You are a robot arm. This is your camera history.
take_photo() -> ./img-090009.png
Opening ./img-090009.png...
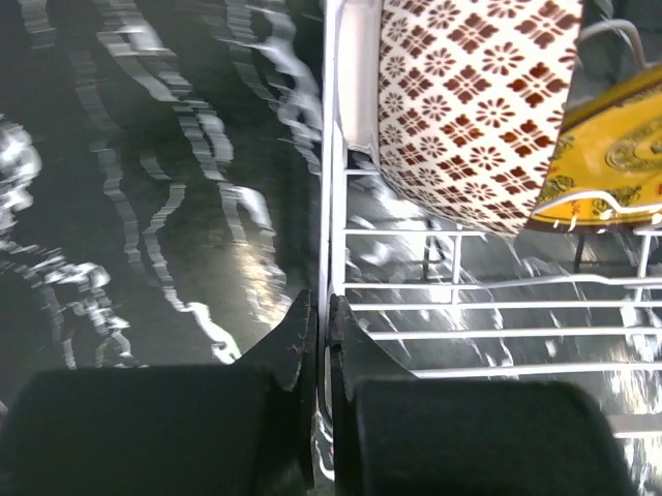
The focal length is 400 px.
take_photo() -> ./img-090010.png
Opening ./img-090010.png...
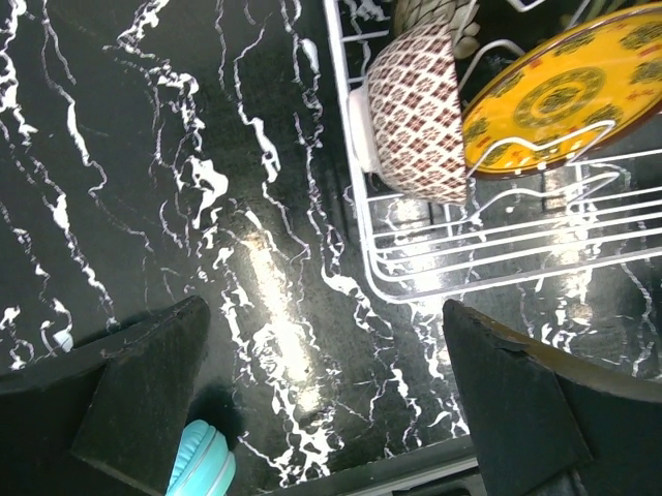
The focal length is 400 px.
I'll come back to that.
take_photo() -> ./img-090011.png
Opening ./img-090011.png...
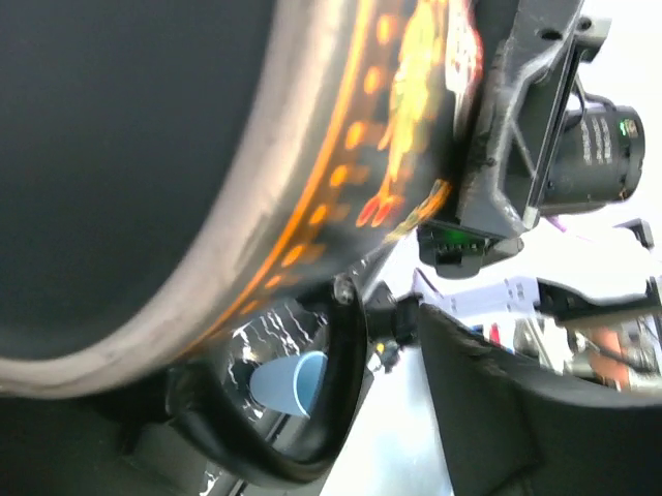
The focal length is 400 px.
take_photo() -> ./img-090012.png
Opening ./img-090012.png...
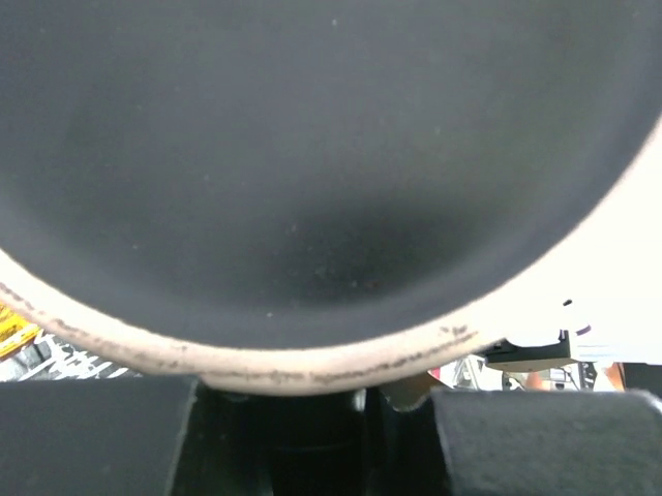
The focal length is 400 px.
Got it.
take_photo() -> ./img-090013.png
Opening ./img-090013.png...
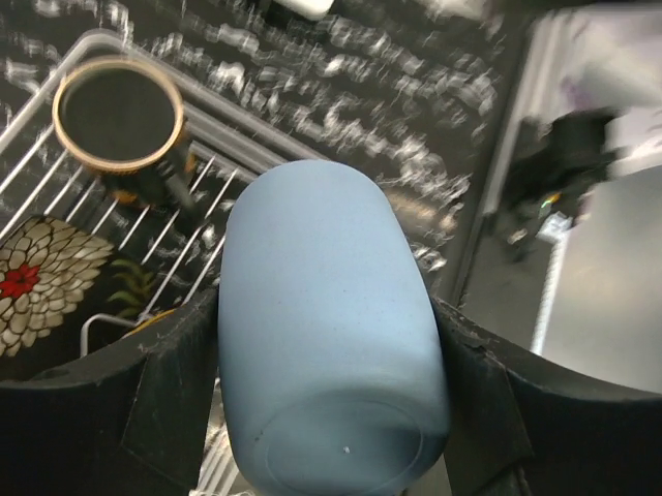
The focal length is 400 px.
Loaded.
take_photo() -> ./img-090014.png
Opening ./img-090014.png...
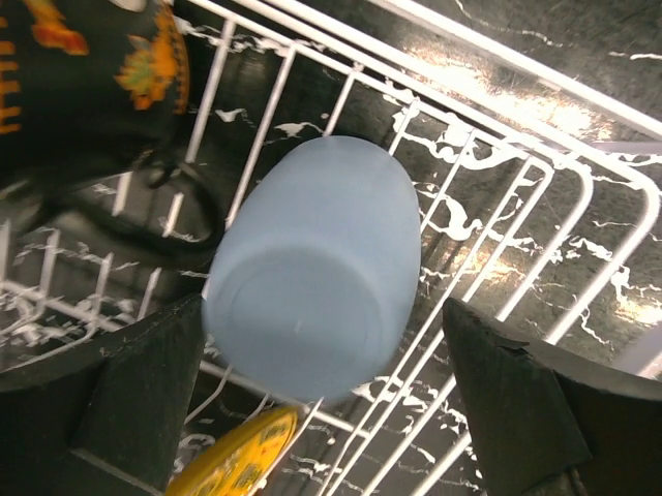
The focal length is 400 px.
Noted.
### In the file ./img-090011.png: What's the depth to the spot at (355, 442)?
671 mm

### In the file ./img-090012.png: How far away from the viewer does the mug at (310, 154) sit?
63 mm

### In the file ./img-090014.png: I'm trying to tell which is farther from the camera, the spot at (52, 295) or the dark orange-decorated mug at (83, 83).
the spot at (52, 295)

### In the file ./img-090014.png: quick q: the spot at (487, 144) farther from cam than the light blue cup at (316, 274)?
yes

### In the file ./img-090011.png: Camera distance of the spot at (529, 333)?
1431 mm

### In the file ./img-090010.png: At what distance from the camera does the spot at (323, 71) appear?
323 mm

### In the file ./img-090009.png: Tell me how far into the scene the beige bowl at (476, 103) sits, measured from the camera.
86 mm

